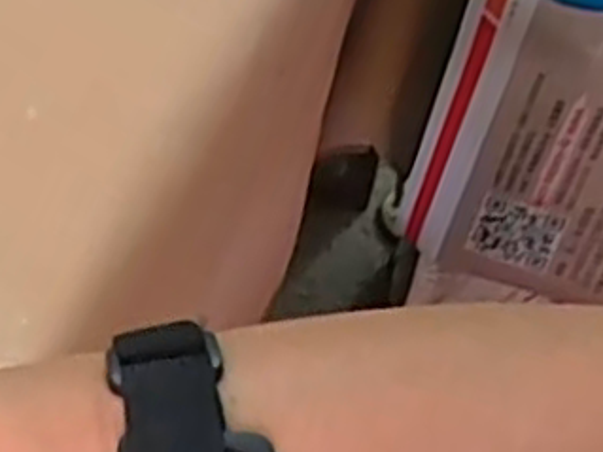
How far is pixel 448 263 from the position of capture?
106.5 centimetres

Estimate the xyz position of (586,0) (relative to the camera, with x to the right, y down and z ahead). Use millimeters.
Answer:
(209, -169, 883)

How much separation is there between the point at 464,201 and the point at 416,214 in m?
0.062

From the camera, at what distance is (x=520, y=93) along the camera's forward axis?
3.094ft

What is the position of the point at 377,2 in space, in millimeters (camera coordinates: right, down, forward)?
(62, -188, 972)

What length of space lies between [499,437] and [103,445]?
3.49 inches

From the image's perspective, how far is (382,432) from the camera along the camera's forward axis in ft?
0.880

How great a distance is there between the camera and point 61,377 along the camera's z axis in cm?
27.3

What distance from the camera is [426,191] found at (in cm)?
106.3

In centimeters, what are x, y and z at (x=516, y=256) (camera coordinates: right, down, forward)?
(18.1, 2.4, 103.4)

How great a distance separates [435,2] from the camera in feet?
3.123

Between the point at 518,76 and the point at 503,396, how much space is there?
689 millimetres

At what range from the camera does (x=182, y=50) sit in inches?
21.99

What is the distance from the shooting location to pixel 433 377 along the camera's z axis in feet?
0.908

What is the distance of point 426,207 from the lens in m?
1.065
